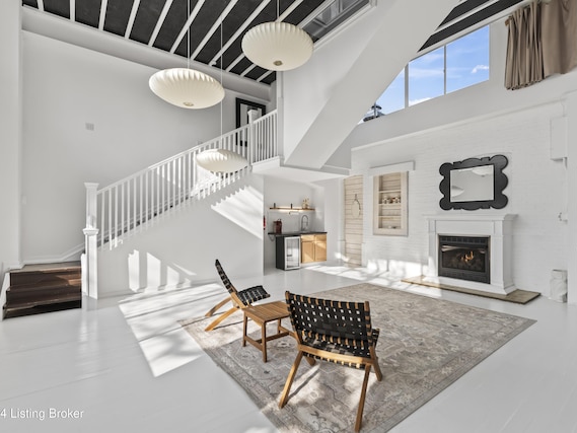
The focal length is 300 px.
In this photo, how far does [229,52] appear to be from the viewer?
284 inches

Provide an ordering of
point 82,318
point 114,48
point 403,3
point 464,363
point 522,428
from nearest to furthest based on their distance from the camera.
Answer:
point 522,428 → point 464,363 → point 403,3 → point 82,318 → point 114,48

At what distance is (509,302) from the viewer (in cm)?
480

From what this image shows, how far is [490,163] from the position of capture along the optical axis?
5.84 m

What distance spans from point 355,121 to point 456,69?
2.71 meters

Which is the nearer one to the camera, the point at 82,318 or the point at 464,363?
the point at 464,363

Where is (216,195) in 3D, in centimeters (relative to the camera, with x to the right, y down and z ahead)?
(-155, -46, 644)

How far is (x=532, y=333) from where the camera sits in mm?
3528

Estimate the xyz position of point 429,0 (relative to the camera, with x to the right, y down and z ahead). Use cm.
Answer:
(163, -249, 338)

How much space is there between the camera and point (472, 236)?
18.8ft

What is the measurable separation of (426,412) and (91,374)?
2816 mm

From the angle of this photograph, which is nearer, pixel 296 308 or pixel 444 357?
pixel 296 308

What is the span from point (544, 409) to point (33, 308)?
624 cm

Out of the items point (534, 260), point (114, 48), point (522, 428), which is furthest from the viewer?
point (114, 48)

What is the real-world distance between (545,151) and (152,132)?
8006 millimetres

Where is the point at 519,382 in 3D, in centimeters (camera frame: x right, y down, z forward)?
(197, 142, 248)

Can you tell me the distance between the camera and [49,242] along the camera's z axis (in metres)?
5.76

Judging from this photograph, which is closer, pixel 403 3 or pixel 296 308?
pixel 296 308

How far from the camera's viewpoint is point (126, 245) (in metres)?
5.38

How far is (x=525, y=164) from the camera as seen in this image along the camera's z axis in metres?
5.41

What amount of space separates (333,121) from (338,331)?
396 cm

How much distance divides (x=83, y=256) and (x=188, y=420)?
4.10m

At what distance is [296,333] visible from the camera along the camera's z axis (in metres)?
2.35
